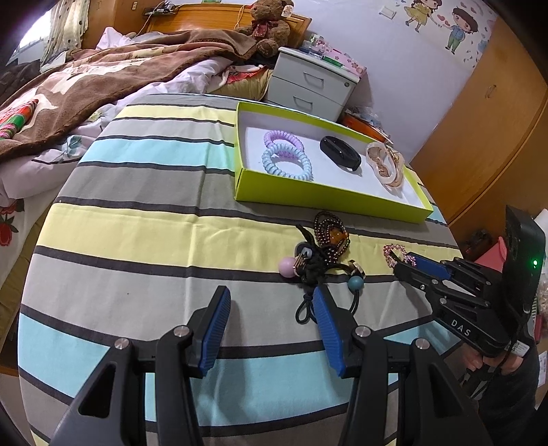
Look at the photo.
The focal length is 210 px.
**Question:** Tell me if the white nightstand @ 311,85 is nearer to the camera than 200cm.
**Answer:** yes

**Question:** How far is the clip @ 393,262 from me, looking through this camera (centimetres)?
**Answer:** about 19.7cm

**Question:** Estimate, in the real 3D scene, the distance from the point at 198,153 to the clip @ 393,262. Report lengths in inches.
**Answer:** about 9.3in

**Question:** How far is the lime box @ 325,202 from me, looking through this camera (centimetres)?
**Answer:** about 19.3cm

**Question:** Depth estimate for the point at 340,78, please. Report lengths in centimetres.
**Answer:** about 71.5cm

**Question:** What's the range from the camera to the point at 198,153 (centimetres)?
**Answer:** about 19.8cm

